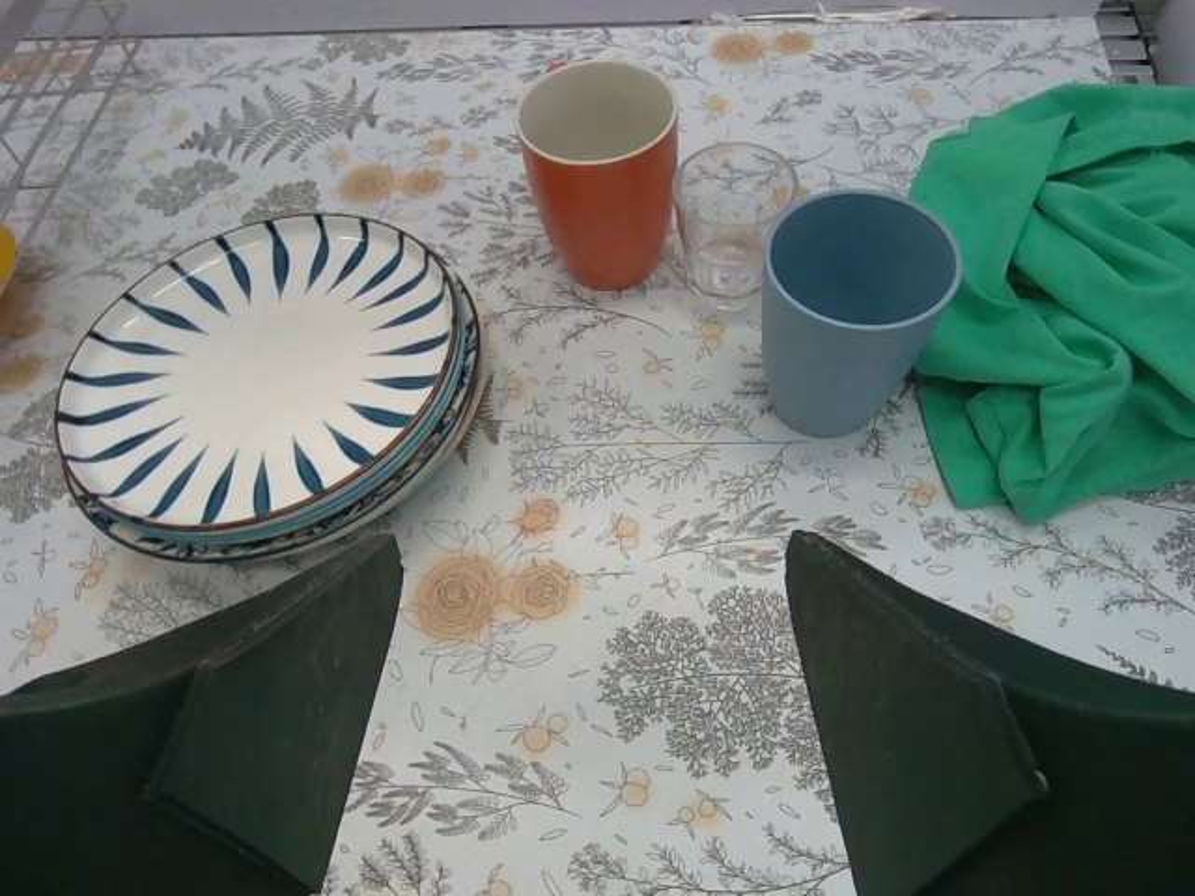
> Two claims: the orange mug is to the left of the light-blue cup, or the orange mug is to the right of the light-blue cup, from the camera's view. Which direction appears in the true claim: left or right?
left
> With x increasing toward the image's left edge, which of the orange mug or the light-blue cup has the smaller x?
the light-blue cup
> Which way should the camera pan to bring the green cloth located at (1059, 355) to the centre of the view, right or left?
right
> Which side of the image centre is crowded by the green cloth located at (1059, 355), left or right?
right
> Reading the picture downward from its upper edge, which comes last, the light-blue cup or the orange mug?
the light-blue cup
